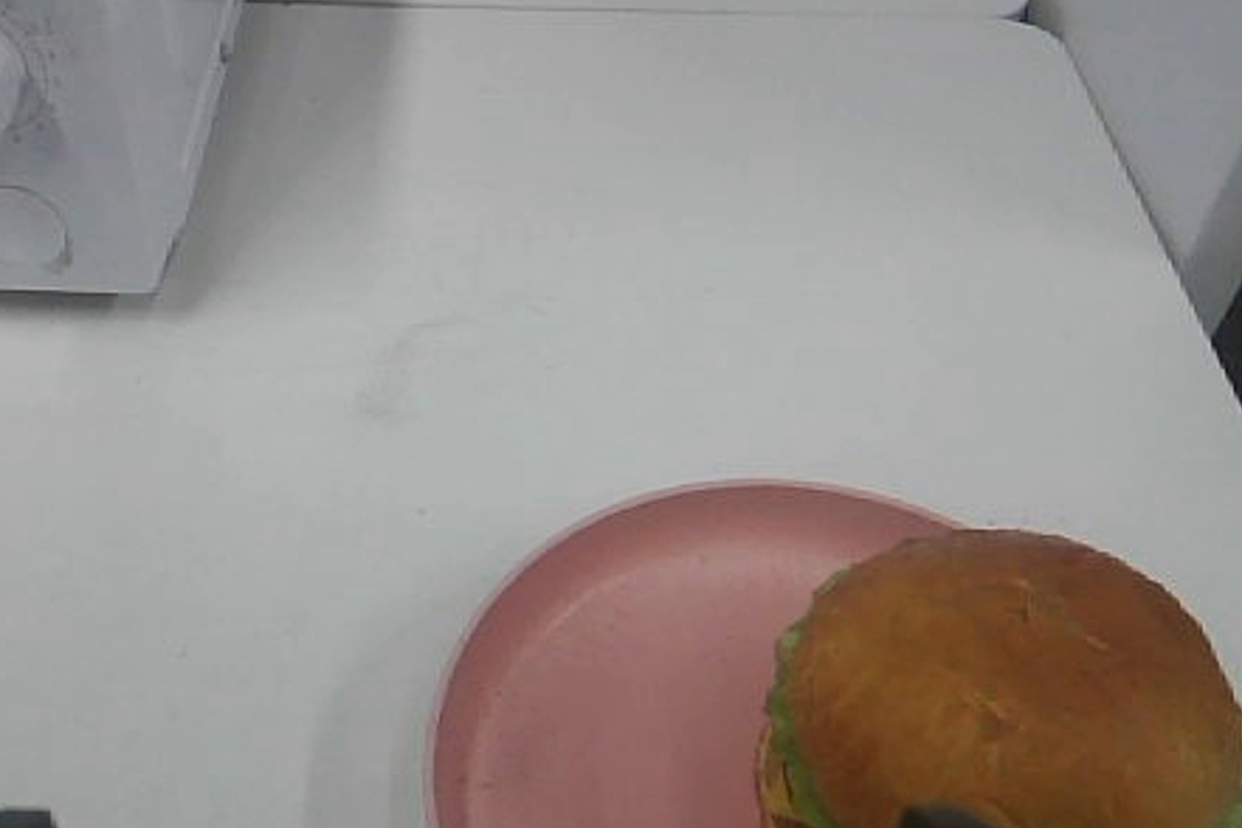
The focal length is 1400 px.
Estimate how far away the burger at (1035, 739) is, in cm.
30.6
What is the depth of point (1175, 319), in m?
0.533
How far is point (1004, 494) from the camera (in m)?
0.473
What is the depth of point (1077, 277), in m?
0.549
